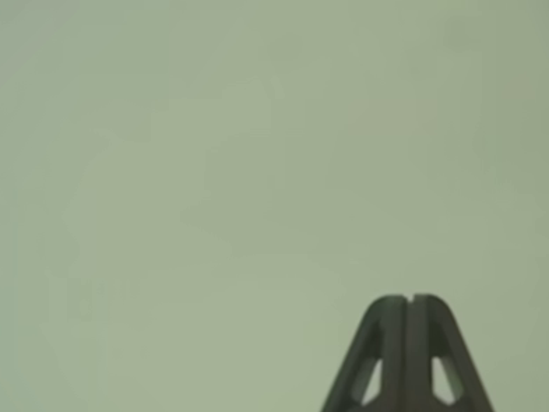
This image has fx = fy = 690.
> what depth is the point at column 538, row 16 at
21.1 inches
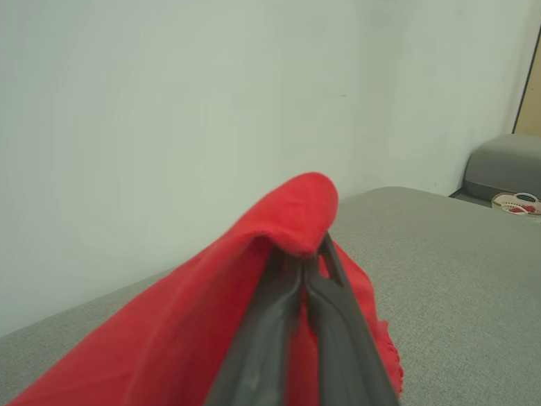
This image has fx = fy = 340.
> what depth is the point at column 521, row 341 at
12.7 inches
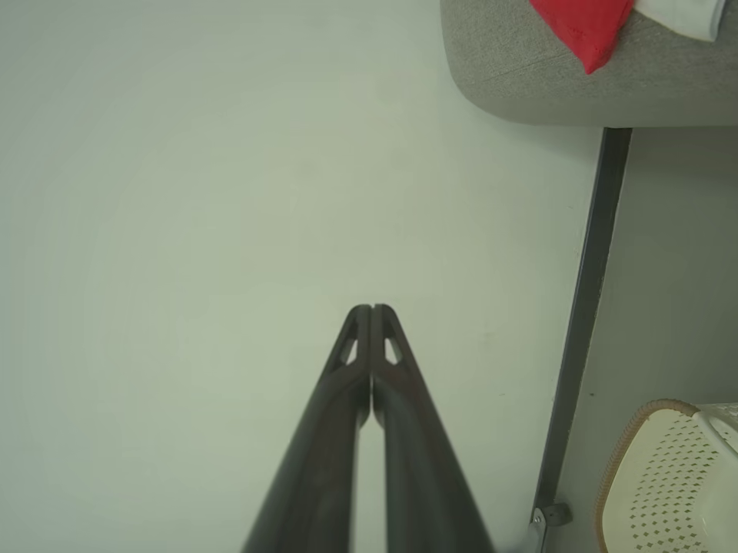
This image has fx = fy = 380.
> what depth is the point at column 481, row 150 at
22.1 inches
